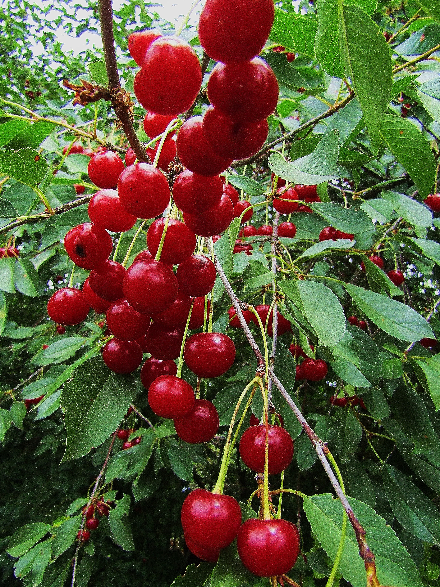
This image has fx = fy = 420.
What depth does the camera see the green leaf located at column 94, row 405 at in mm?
Roughly 193 millimeters
